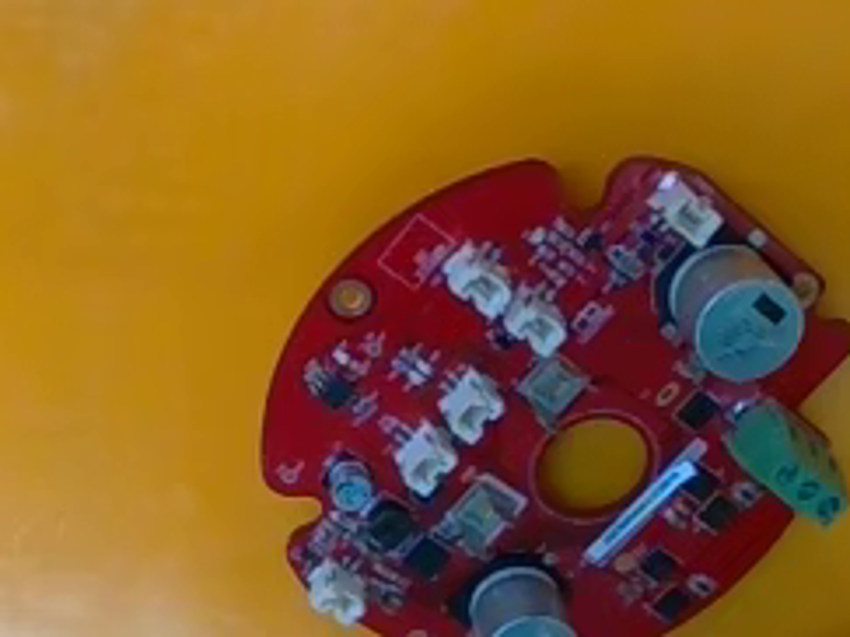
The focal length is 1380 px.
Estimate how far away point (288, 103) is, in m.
0.20
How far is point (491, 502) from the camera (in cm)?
22.3
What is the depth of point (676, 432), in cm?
22.1
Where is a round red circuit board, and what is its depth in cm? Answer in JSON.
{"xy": [480, 323], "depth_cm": 20.5}
